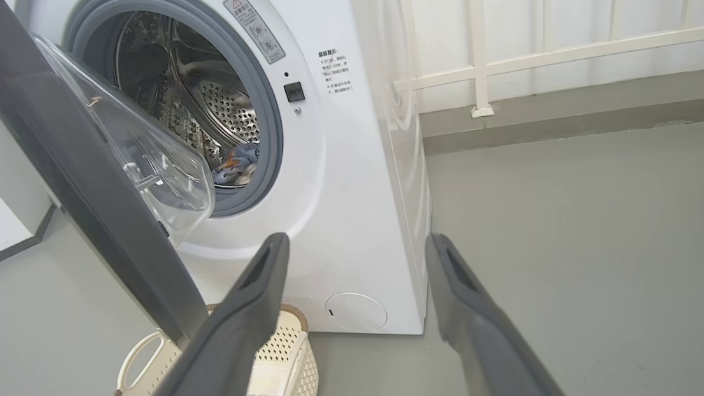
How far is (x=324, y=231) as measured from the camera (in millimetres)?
497

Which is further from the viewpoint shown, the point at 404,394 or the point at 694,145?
the point at 694,145

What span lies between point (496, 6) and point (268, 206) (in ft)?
3.139

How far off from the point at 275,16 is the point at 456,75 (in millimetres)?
860

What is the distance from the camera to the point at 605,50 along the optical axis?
3.268 ft

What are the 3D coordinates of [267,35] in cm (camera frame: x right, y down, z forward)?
(-9.5, -18.2, 37.6)

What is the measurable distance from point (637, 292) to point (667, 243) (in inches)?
5.98

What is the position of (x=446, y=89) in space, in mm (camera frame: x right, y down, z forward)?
(328, -376, 1181)

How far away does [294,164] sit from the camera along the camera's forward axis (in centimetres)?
46.7

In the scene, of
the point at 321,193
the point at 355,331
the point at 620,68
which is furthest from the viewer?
the point at 620,68

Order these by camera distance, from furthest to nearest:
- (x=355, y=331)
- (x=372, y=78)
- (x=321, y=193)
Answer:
1. (x=355, y=331)
2. (x=321, y=193)
3. (x=372, y=78)

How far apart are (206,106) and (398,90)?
47.6 cm

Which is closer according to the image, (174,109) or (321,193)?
(321,193)

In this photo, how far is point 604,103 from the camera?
1041 mm

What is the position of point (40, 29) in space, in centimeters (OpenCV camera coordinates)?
(-40.8, -22.2, 41.8)

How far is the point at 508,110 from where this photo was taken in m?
1.163

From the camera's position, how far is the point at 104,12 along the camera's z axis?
39.4cm

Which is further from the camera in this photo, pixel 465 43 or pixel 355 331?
pixel 465 43

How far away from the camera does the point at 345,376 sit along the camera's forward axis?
0.573 meters

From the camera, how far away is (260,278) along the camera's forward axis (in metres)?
0.082

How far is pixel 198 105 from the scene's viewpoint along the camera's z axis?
762 millimetres

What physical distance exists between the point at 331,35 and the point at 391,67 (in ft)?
0.524

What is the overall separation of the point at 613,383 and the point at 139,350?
71.3 centimetres
